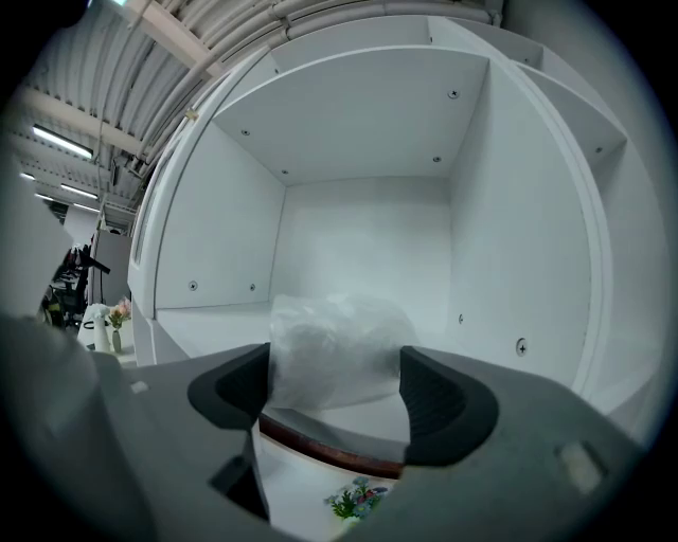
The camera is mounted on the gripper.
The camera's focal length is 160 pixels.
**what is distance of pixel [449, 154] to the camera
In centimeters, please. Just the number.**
20.7

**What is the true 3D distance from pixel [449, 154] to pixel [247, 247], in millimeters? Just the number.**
414

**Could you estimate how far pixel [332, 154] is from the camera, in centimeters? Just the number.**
26.5

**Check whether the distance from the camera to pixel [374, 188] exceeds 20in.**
no

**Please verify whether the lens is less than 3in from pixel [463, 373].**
yes

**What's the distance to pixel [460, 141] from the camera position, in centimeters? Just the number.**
17.3

